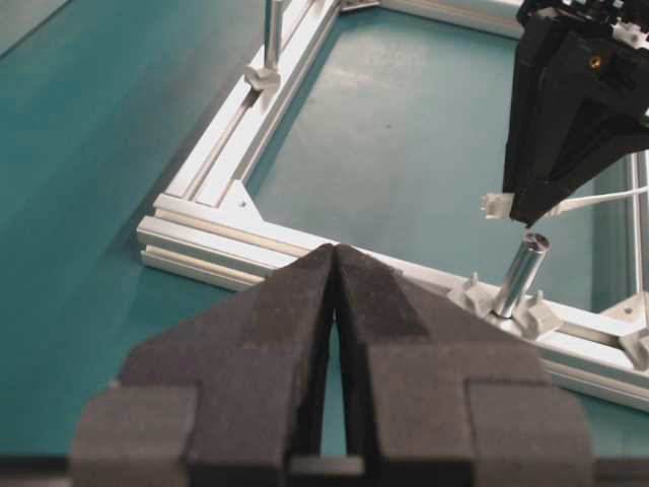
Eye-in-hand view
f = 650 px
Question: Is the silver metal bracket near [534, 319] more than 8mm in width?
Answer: yes

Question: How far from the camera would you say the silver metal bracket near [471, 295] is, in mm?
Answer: around 332mm

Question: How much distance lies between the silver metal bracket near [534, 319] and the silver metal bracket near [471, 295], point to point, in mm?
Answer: around 33mm

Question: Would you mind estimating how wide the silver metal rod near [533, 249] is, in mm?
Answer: around 13mm

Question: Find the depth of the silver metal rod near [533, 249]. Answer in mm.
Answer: around 297mm

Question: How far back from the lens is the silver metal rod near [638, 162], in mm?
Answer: around 437mm

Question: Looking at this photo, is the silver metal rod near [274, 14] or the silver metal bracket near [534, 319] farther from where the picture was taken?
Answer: the silver metal rod

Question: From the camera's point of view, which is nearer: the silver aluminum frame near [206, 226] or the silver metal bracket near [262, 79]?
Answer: the silver aluminum frame

